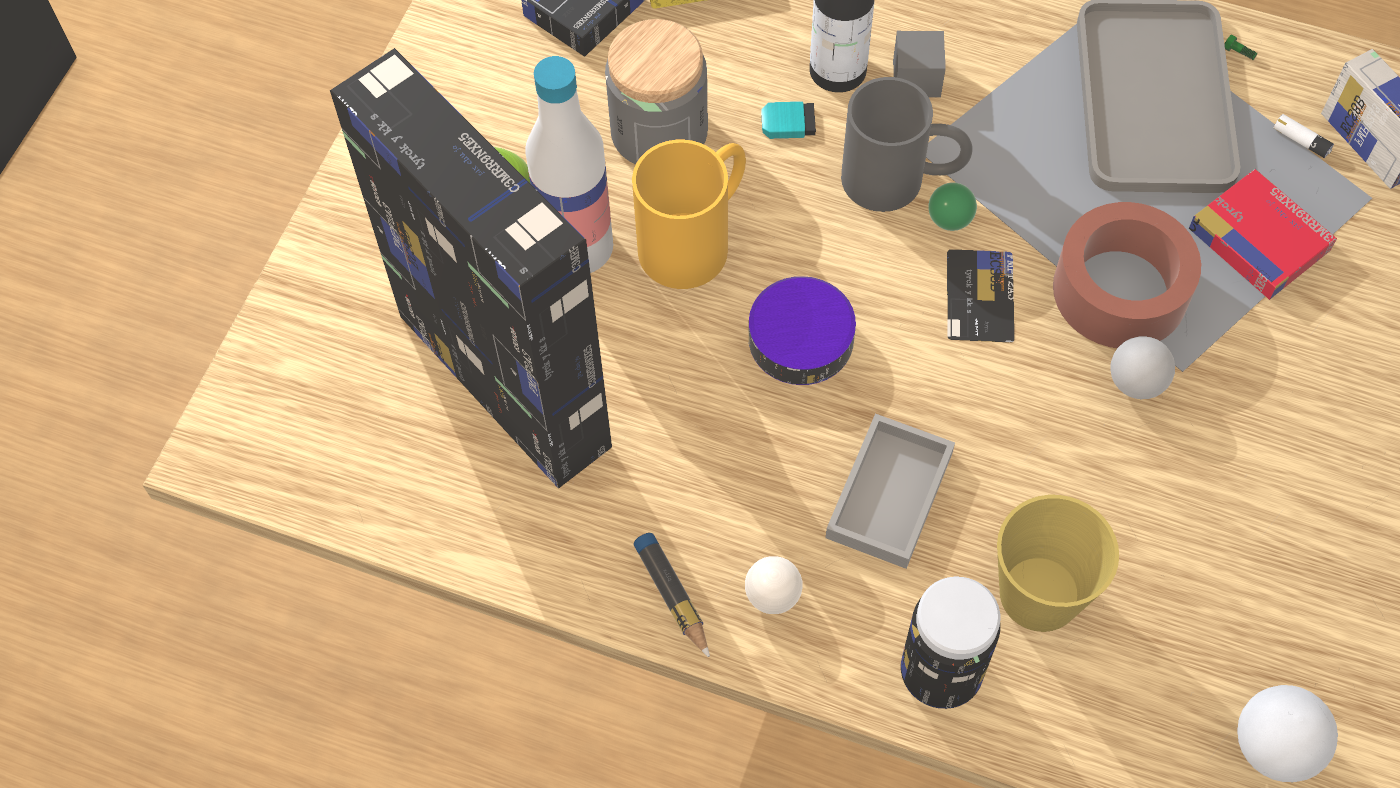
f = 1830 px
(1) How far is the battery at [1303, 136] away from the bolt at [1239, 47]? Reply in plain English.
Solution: Around 0.11 metres.
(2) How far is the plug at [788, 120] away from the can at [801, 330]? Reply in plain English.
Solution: Around 0.22 metres.
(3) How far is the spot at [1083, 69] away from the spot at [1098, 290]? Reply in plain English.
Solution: Around 0.25 metres.
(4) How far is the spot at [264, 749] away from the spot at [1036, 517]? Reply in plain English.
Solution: Around 1.02 metres.
